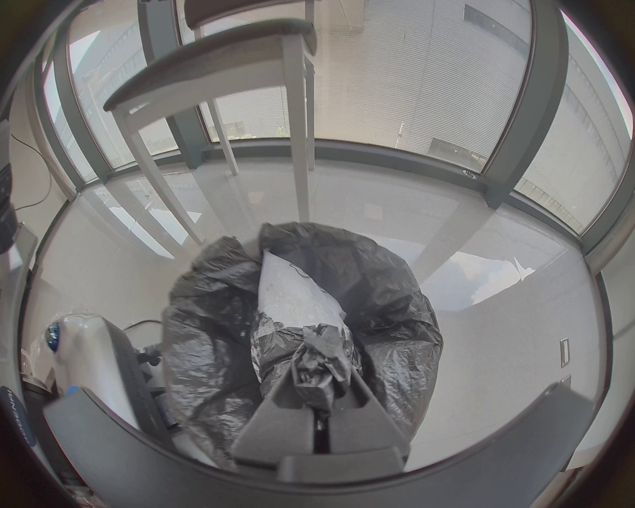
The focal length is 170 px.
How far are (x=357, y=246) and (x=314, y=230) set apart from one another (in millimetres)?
44

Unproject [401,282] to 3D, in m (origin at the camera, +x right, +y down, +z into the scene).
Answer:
(0.071, 0.023, 0.135)

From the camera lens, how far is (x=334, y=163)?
0.681 m

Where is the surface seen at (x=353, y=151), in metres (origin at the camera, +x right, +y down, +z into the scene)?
(0.148, -0.429, 0.642)

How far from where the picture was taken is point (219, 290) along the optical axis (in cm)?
15.6

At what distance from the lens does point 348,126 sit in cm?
63.4

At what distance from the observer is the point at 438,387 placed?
0.850ft

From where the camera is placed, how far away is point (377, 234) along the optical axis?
46.9cm

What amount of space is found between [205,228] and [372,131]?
2.525 ft

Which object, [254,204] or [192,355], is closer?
[192,355]

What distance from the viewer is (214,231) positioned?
1.622 feet

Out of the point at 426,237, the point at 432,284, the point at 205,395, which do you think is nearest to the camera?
the point at 205,395

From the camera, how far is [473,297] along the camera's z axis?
1.172 feet

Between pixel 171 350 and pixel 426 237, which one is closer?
pixel 171 350

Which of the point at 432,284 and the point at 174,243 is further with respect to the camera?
the point at 174,243

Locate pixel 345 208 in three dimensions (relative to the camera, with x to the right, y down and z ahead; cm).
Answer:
(8.8, -14.6, 52.8)

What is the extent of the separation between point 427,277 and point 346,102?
2.336 feet

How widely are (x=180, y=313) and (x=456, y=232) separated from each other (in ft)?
2.302

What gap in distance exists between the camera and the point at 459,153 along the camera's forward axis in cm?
57.2

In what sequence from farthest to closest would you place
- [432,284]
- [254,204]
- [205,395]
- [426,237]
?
[254,204]
[426,237]
[432,284]
[205,395]

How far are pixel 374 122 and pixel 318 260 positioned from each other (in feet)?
2.453

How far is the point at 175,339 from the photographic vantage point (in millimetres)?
111

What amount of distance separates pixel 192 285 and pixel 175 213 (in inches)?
13.87
